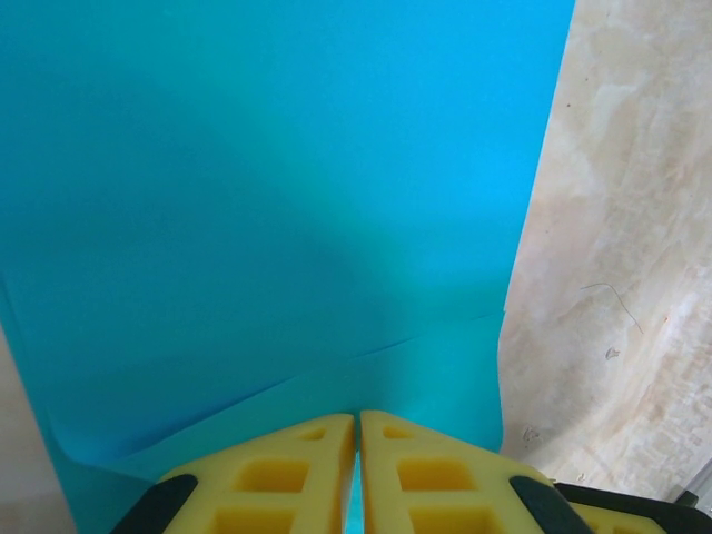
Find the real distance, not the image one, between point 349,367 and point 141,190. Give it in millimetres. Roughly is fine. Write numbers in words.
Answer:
Fifty-one millimetres
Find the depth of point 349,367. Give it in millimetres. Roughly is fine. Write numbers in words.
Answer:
Eighty-eight millimetres
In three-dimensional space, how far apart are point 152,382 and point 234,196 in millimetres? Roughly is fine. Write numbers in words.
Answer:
Thirty millimetres
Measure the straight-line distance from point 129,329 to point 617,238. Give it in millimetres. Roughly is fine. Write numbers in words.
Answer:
One hundred forty-seven millimetres
